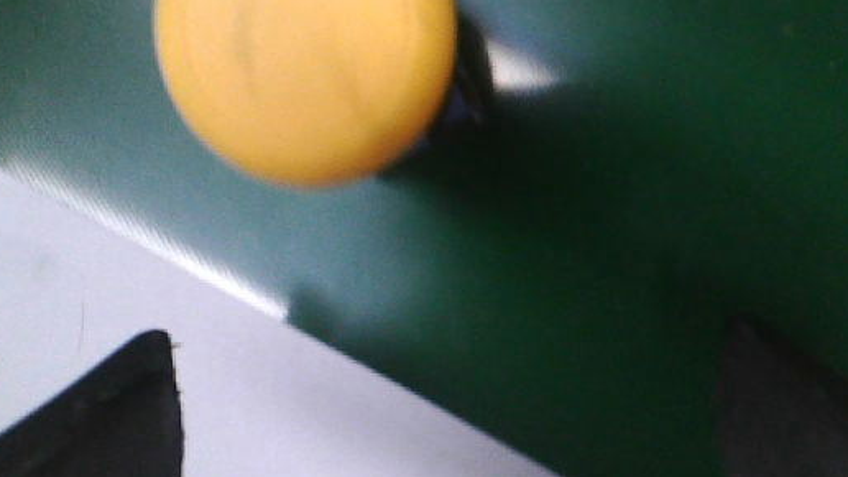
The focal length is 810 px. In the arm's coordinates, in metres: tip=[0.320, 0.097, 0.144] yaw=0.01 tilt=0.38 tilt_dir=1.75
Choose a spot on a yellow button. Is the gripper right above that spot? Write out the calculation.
Yellow button: pixel (308, 7)
Going straight down, the gripper lands at: (479, 314)
Error right in the picture ≈ -0.015 m
Error up in the picture ≈ 0.051 m
Picture right, in the arm's axes = (cos(yaw), sin(yaw)) = (cos(0.01), sin(0.01)) = (1.000, 0.010)
Picture up, in the arm's axes = (-sin(yaw), cos(yaw)) = (-0.010, 1.000)
Move = error right × picture right + error up × picture up = -0.015 × (1.000, 0.010) + 0.051 × (-0.010, 1.000) = (-0.016, 0.051) m
New position = tip + move = (0.320, 0.097) + (-0.016, 0.051) = (0.304, 0.148) m
Distance to move = √((-0.016)² + 0.051²) = 0.053 m
Lined up (within 0.02 m)? 0.053 ≥ 0.02, so no
